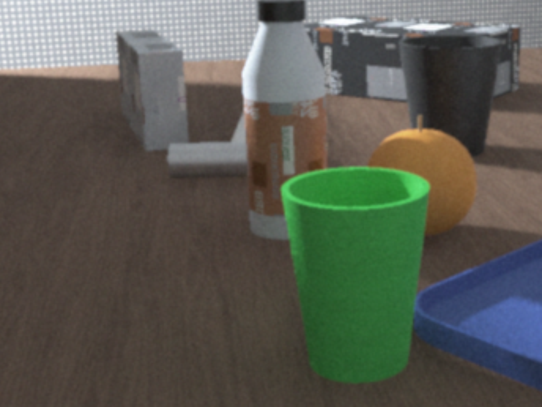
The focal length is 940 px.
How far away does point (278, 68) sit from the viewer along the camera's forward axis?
1.878 ft

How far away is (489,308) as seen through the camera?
0.475m

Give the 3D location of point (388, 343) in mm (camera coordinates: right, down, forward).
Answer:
(51, 61, 410)

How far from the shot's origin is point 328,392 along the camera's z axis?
0.410m

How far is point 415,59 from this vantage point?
75.5 centimetres

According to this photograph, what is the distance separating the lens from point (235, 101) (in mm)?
1048

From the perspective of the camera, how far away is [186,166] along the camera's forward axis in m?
0.740

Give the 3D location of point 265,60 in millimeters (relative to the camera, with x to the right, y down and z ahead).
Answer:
(-3, -87, 576)

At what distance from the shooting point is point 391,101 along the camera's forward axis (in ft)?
3.343

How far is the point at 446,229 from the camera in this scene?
58.1cm

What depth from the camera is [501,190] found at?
68.3cm

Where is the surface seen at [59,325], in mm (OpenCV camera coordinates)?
(-106, 61, 494)
